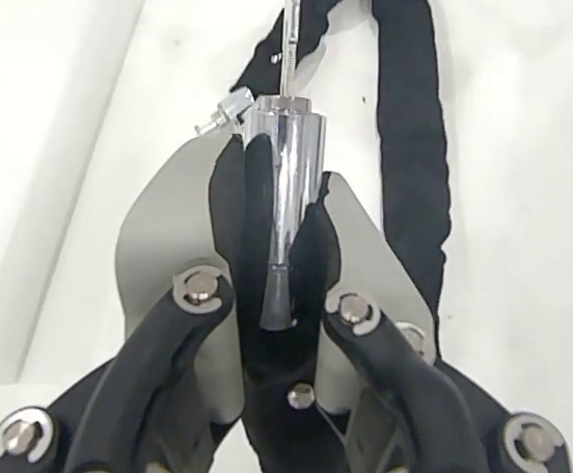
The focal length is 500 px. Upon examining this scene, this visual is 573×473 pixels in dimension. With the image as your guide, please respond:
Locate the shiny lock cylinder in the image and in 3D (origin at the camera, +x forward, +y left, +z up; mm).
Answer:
(294, 177), at (111, -2, 13)

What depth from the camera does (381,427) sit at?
0.256ft

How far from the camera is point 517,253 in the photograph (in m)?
0.25

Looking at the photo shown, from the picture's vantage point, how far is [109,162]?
0.856ft

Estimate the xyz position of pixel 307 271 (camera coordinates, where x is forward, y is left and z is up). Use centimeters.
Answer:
(10.8, -0.5, -0.7)

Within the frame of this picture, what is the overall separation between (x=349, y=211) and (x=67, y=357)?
0.608 feet

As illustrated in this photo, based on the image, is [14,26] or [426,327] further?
[14,26]

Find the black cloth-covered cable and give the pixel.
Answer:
(415, 116)

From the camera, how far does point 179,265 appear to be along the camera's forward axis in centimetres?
9.5

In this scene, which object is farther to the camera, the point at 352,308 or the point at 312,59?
the point at 312,59

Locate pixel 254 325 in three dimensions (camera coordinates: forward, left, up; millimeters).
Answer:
(112, 7, -19)

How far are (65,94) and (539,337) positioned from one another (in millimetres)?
254

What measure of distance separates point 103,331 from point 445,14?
0.26 metres

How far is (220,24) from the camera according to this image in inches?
10.98

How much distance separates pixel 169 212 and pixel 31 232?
6.26 inches

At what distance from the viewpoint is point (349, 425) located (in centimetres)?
8.8

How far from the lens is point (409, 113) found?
0.25m

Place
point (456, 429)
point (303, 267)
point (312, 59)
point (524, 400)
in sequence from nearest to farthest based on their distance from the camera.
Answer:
point (456, 429) < point (303, 267) < point (524, 400) < point (312, 59)

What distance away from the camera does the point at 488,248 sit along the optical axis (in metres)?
0.25
